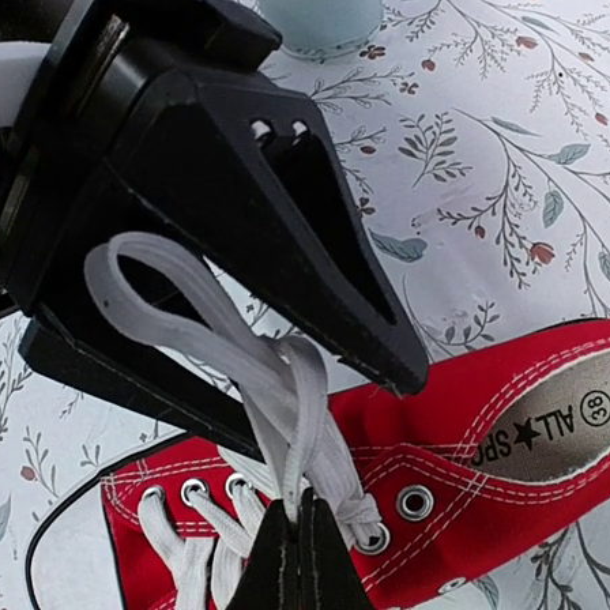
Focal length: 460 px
Filling the blank in 'the red shoe is to the ___ of the pale blue-grey bottle seen at [323, 0]', which word makes it false, right or left? Format: JSON
=> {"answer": "left"}
If they were exactly equal in size, which would fill more of the frame: the pale blue-grey bottle seen at [323, 0] or the red shoe? Format: JSON
=> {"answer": "the red shoe"}
With y pointing up, when moving the mouse from the red shoe to the pale blue-grey bottle seen at [323, 0], is the vertical offset negative or positive? Format: JSON
=> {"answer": "positive"}
Pushing the pale blue-grey bottle seen at [323, 0] in a straight line until it touches the red shoe: which way does the pale blue-grey bottle seen at [323, 0] travel in the camera's view, right or left? Format: JSON
=> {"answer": "right"}
Sorting by position in the frame with the highest in the image listed first, which of the red shoe or the pale blue-grey bottle seen at [323, 0] comes first? Format: JSON
=> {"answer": "the pale blue-grey bottle"}
Would `dist(the red shoe) < dist(the pale blue-grey bottle seen at [323, 0])` evaluate to true, with dist measured from the camera? Format: JSON
=> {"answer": "yes"}
